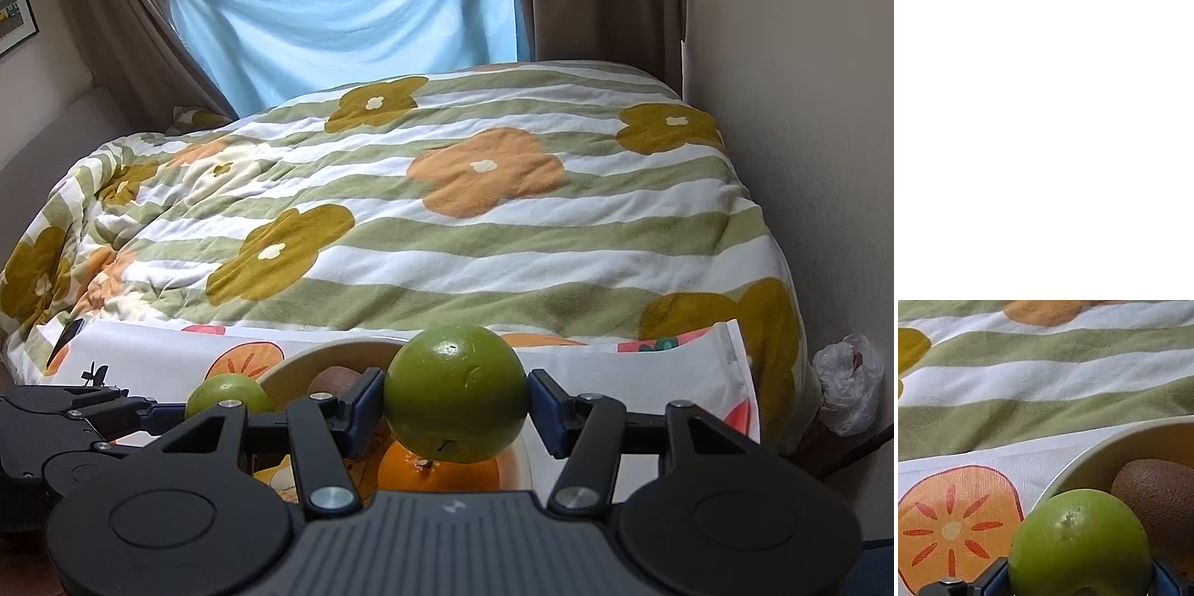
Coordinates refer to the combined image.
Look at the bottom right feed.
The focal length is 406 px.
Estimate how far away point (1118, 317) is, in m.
0.607
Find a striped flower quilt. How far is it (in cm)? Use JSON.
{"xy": [980, 325], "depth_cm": 58.0}
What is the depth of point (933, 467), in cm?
24.8
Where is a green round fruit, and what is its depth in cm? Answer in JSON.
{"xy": [1081, 562], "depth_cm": 11.8}
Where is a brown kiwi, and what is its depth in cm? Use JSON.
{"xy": [1173, 510], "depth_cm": 18.7}
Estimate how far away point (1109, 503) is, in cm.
13.1
